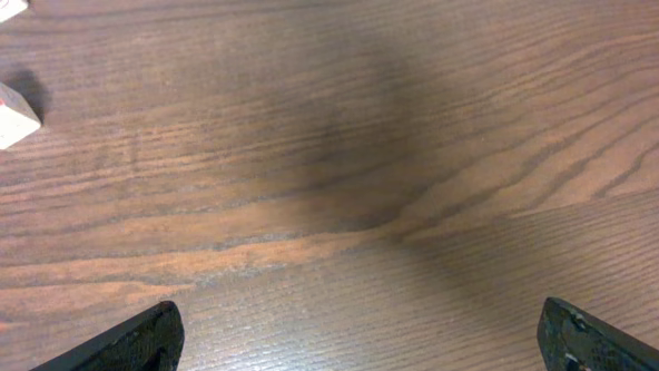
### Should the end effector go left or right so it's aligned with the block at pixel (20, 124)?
To grasp the block at pixel (20, 124), the jaws have to slide left.

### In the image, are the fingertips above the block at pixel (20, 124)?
No.

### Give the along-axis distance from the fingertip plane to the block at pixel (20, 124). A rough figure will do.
The gripper's remaining advance to be level with the block at pixel (20, 124) is 16 cm.

